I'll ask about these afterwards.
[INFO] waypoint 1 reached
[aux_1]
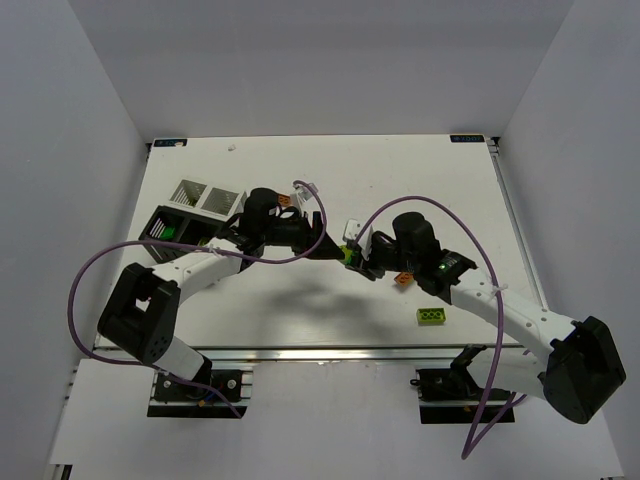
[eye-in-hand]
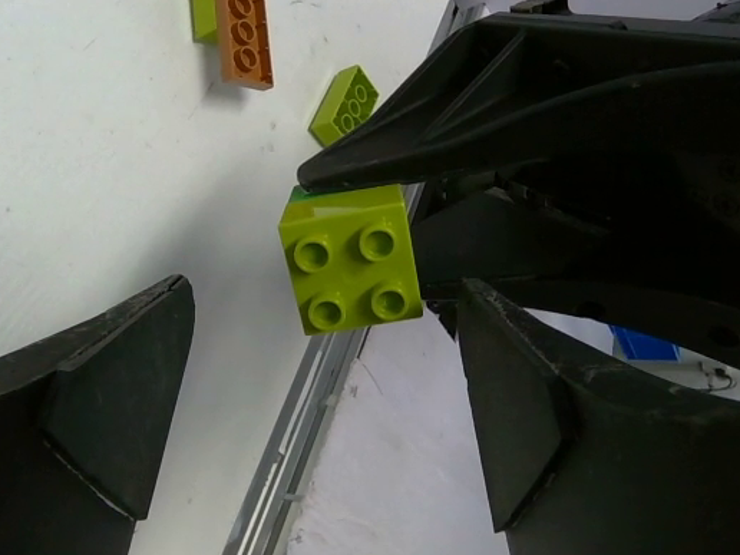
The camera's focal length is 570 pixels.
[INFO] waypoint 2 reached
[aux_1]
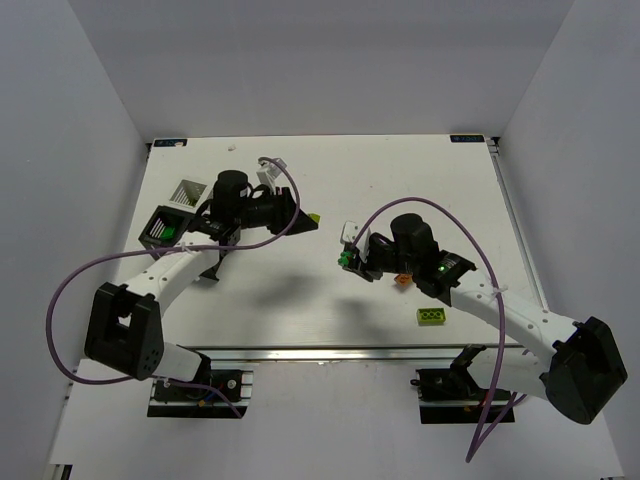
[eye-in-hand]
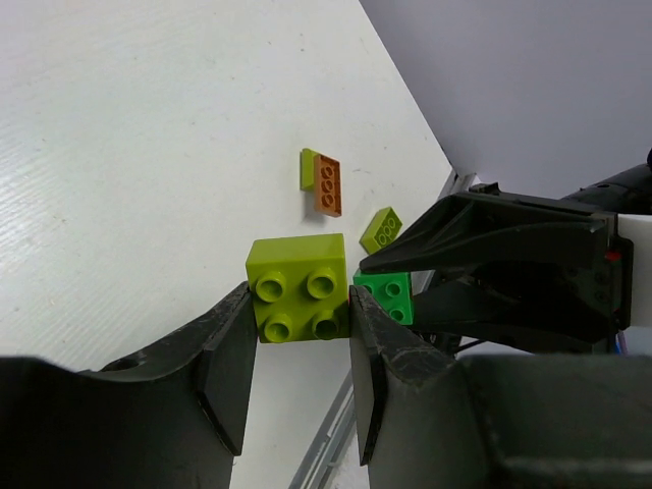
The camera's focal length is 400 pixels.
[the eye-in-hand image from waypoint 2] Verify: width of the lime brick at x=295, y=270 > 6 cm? nope
